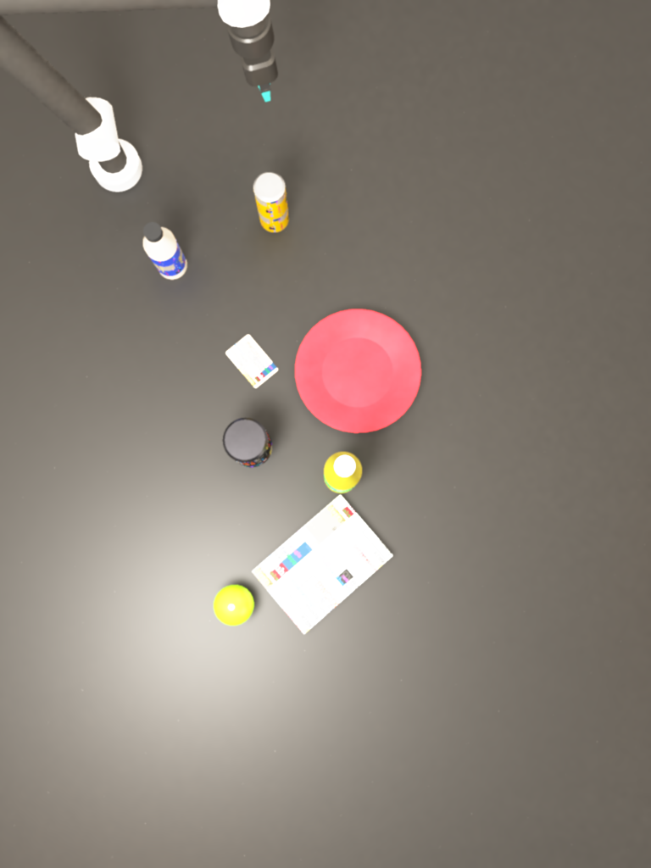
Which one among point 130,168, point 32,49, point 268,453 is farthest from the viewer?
point 130,168

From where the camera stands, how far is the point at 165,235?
46.13 inches

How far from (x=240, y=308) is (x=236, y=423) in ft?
0.83

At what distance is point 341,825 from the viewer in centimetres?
117.9

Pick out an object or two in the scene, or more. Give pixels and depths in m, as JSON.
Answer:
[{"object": "bottle", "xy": [342, 472], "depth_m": 1.021}]

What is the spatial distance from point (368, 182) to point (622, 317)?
0.53 metres

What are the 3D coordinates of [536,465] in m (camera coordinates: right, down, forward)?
(0.377, 0.057, 1.255)

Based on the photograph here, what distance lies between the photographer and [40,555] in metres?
1.23

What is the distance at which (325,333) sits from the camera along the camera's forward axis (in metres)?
1.27

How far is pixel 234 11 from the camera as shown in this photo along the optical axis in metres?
0.94

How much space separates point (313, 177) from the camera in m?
1.32

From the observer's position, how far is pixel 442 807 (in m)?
1.18

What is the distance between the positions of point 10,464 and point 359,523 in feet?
2.06

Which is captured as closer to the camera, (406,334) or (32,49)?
(32,49)

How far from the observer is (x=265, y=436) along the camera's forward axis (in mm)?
1150

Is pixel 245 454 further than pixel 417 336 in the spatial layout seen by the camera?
No

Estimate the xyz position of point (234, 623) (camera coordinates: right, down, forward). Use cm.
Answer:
(-15.2, 31.5, 117.1)

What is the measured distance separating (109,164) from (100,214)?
0.10m
